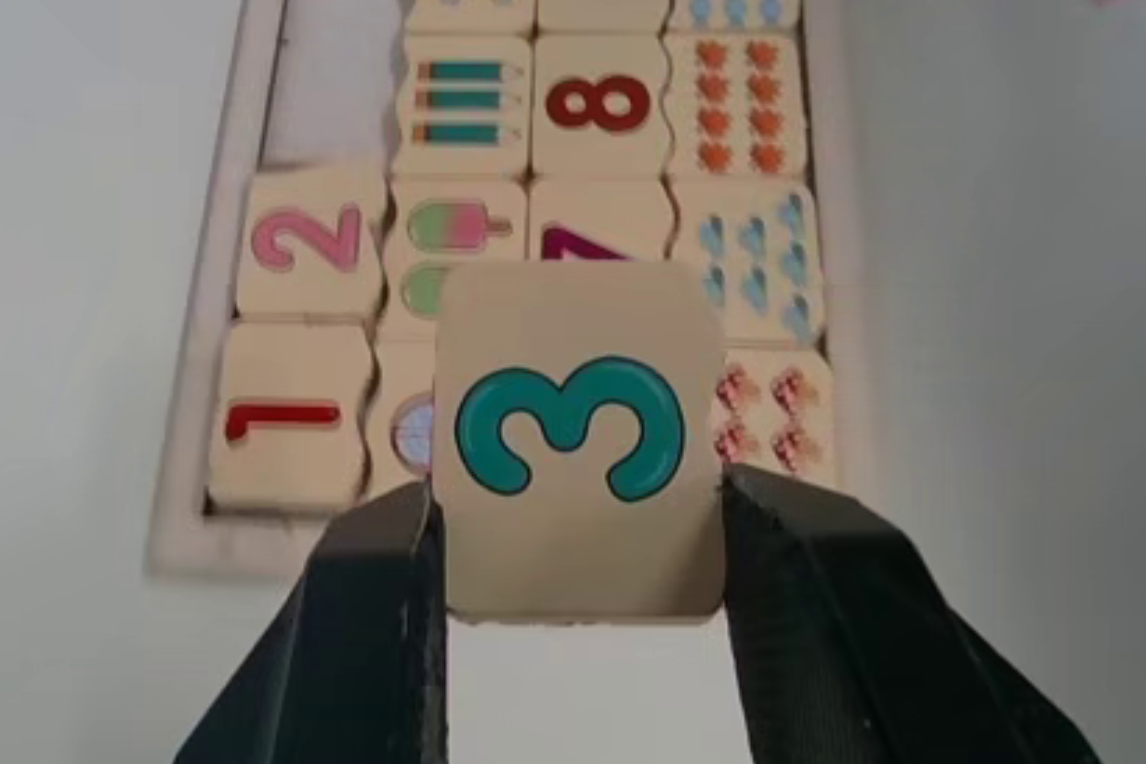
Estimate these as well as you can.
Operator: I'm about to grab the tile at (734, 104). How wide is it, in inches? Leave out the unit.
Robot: 1.1
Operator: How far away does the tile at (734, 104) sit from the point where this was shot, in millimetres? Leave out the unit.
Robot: 223
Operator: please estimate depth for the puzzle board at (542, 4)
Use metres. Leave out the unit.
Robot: 0.236
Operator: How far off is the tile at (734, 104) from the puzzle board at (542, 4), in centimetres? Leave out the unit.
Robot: 4.8
